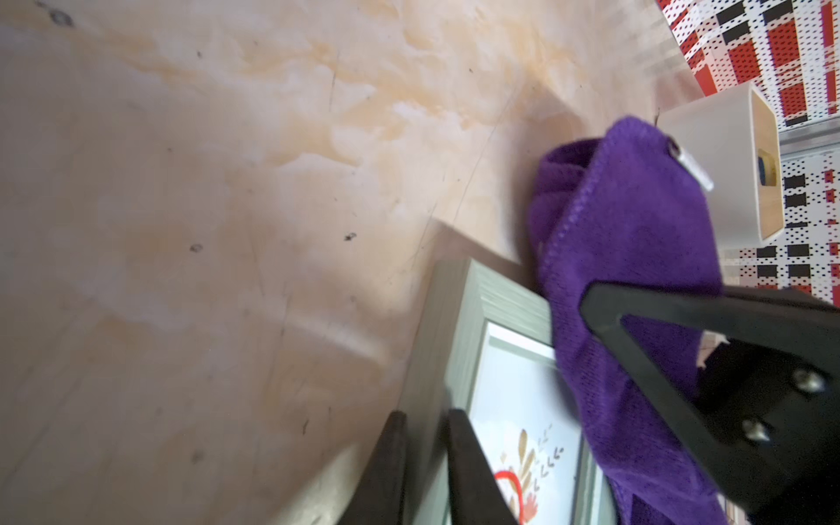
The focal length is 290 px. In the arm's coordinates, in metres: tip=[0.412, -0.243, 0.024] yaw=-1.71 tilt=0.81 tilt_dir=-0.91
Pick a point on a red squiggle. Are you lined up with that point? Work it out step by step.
Red squiggle: pixel (505, 474)
Spot straight below the gripper: (422, 424)
Gap right in the picture ≈ 0.048 m
Gap up in the picture ≈ -0.035 m
Picture right, in the arm's axes = (cos(yaw), sin(yaw)) = (cos(-1.71), sin(-1.71)) = (-0.139, -0.990)
Picture up, in the arm's axes = (-sin(yaw), cos(yaw)) = (0.990, -0.139)
Move = gap right * picture right + gap up * picture up = 0.048 * (-0.139, -0.990) + (-0.035) * (0.990, -0.139) = (-0.041, -0.043) m
New position = tip + move = (0.412, -0.243) + (-0.041, -0.043) = (0.371, -0.286) m
Distance to move = sqrt((-0.041)^2 + (-0.043)^2) = 0.059 m
Lined up (within 0.02 m)? 0.059 >= 0.02, so no
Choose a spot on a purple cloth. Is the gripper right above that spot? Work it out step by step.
Purple cloth: pixel (619, 212)
Spot straight below the gripper: (422, 424)
Gap right in the picture ≈ 0.076 m
Gap up in the picture ≈ 0.069 m
Picture right, in the arm's axes = (cos(yaw), sin(yaw)) = (cos(-1.71), sin(-1.71)) = (-0.139, -0.990)
Picture up, in the arm's axes = (-sin(yaw), cos(yaw)) = (0.990, -0.139)
Move = gap right * picture right + gap up * picture up = 0.076 * (-0.139, -0.990) + 0.069 * (0.990, -0.139) = (0.058, -0.085) m
New position = tip + move = (0.412, -0.243) + (0.058, -0.085) = (0.470, -0.328) m
Distance to move = sqrt(0.058^2 + (-0.085)^2) = 0.103 m
Lined up (within 0.02 m)? 0.103 >= 0.02, so no
